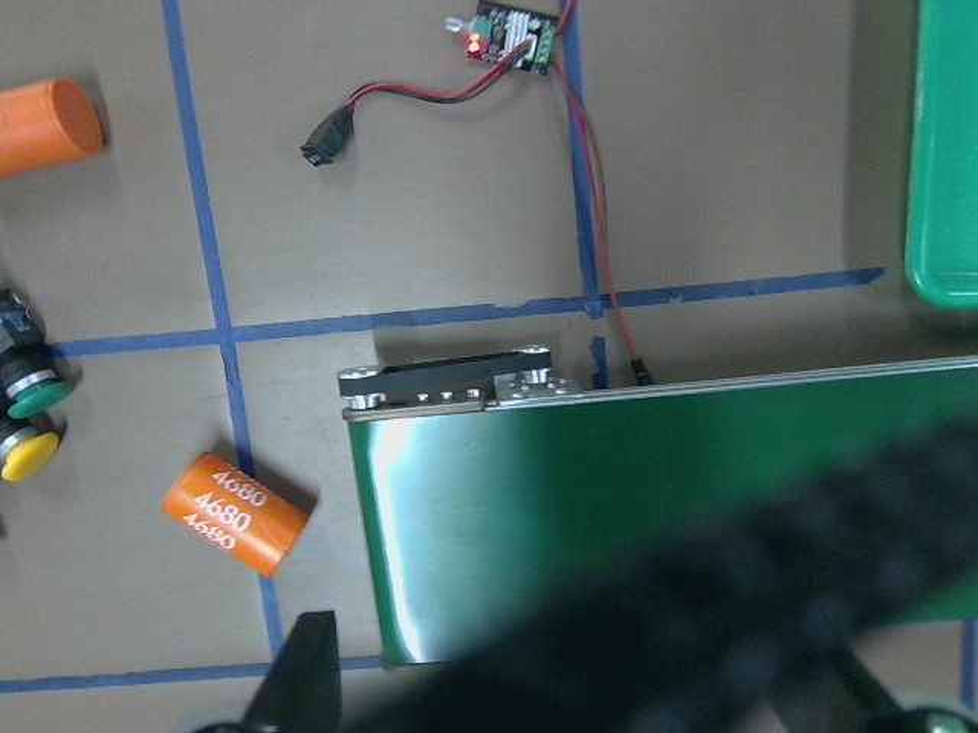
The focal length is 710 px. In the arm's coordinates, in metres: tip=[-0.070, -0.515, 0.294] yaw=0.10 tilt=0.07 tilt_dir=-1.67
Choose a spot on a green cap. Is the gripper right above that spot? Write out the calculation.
Green cap: pixel (34, 400)
Where the gripper would land: (521, 398)
Error right in the picture ~ -0.307 m
Error up in the picture ~ -0.010 m
Picture right, in the arm's axes = (cos(yaw), sin(yaw)) = (cos(0.10), sin(0.10)) = (0.995, 0.100)
Picture up, in the arm's axes = (-sin(yaw), cos(yaw)) = (-0.100, 0.995)
Move = error right * picture right + error up * picture up = -0.307 * (0.995, 0.100) + (-0.010) * (-0.100, 0.995) = (-0.304, -0.041) m
Goal = tip + move = (-0.070, -0.515) + (-0.304, -0.041) = (-0.374, -0.556) m
Distance to move = sqrt((-0.304)**2 + (-0.041)**2) = 0.307 m
Lined up (within 0.02 m)? 0.307 >= 0.02, so no
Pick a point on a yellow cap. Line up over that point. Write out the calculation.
Yellow cap: pixel (26, 451)
Where the gripper would land: (521, 398)
Error right in the picture ~ -0.315 m
Error up in the picture ~ -0.043 m
Picture right, in the arm's axes = (cos(yaw), sin(yaw)) = (cos(0.10), sin(0.10)) = (0.995, 0.100)
Picture up, in the arm's axes = (-sin(yaw), cos(yaw)) = (-0.100, 0.995)
Move = error right * picture right + error up * picture up = -0.315 * (0.995, 0.100) + (-0.043) * (-0.100, 0.995) = (-0.309, -0.074) m
Goal = tip + move = (-0.070, -0.515) + (-0.309, -0.074) = (-0.379, -0.589) m
Distance to move = sqrt((-0.309)**2 + (-0.074)**2) = 0.318 m
Lined up before the move (within 0.02 m)? 0.318 >= 0.02, so no
